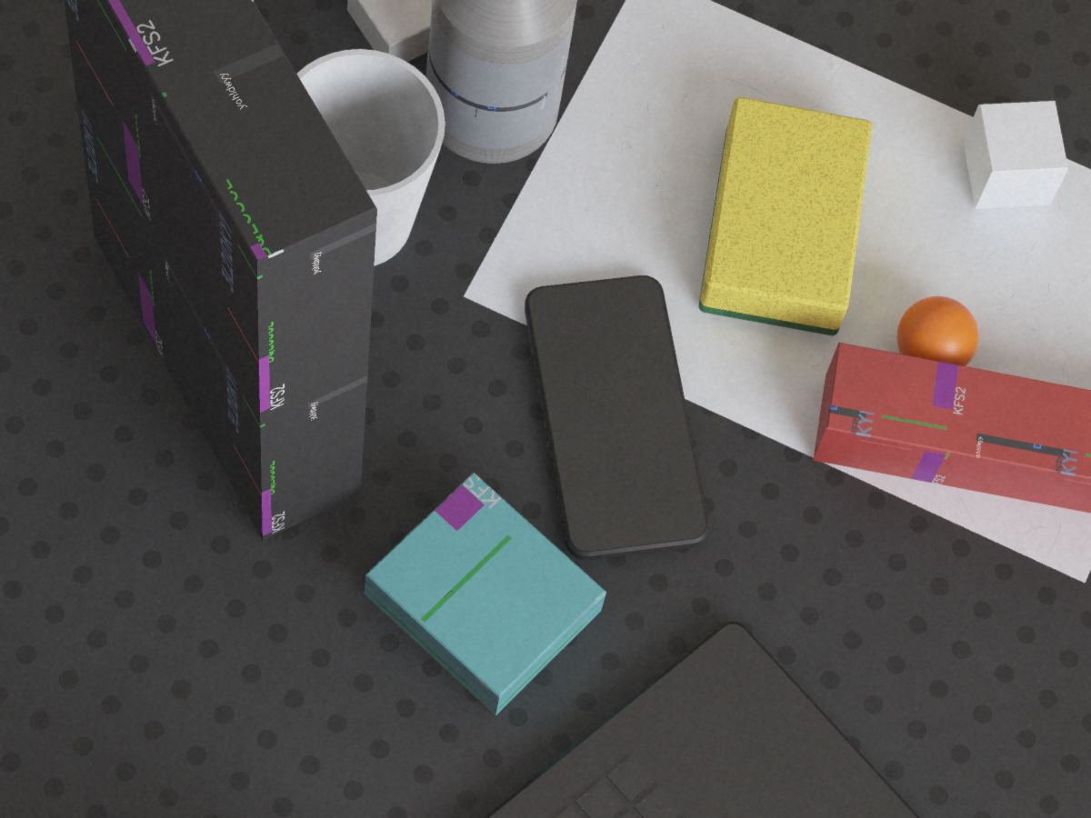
Need to know the nearer one: the sponge at (x=786, y=216) or the surface at (x=155, y=156). Reply in plain English.
Pretty sure it's the surface at (x=155, y=156).
distance from camera to the ball at (x=938, y=331)? Reply in plain English.
Close to 1.43 metres.
Depth reading at the box at (x=484, y=593)? Reply in plain English.
1.37 metres from the camera.
How far is the cube at (x=1015, y=154) from me, looking through this camera? Reply in plain English.
Maybe 1.47 metres.
Work out how far the surface at (x=1070, y=109) is from the camera's viewpoint. Reply in plain English.
About 1.53 metres from the camera.
So how far away from us is the surface at (x=313, y=461) in this picture? Reply in plain English.
1.34 metres.
If I drew a straight line from the ball at (x=938, y=331) to the box at (x=484, y=593), how long would it be? Reply in plain English.
Approximately 0.26 metres.
In the actual world, the cube at (x=1015, y=154) is how far from the surface at (x=1083, y=374)? Reply in plain English.
The distance is about 0.11 metres.
